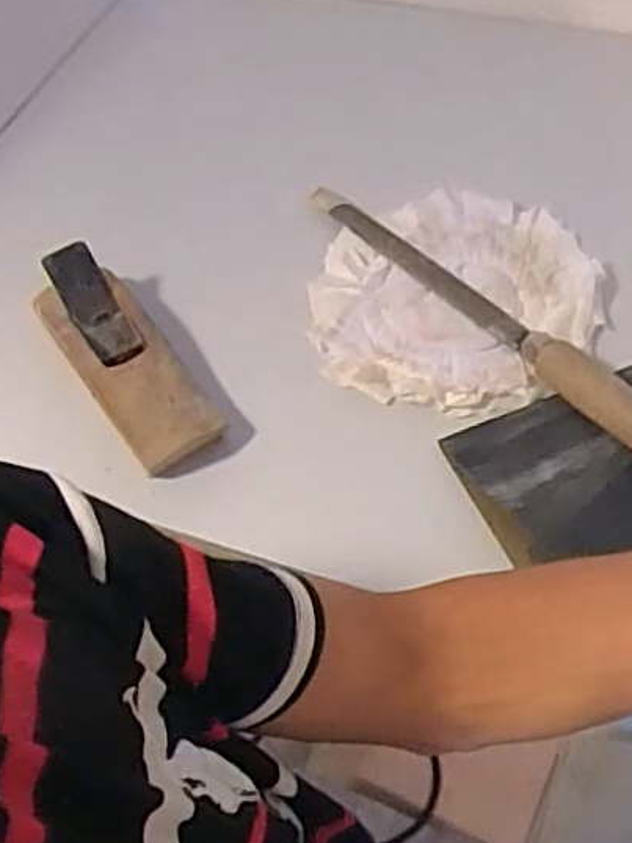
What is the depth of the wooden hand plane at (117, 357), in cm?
54.4
